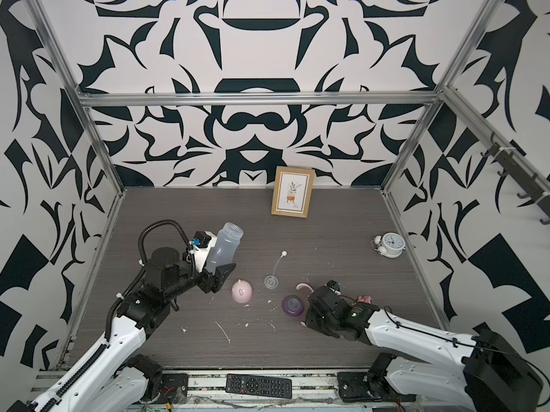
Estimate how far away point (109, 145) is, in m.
1.106
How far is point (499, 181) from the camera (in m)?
0.738
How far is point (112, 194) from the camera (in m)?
1.259
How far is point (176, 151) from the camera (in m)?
1.127
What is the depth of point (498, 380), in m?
0.420
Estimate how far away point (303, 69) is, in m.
0.881
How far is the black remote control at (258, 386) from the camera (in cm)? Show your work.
Opposite edges: (224, 383), (293, 389)
Physical size ≈ 18.1 cm
Size in the image = √((293 − 224)² + (389 − 383)²) = 69 px
Focal length ≈ 280 px
Distance from the camera = focal length × physical size ÷ size in the image = 280 × 18.1 ÷ 69 = 73.4 cm
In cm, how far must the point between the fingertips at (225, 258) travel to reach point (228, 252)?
5.4
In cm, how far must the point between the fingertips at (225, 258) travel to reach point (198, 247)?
13.7
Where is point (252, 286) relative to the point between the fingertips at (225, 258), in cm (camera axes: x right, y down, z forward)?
8.1, 11.6, 17.7
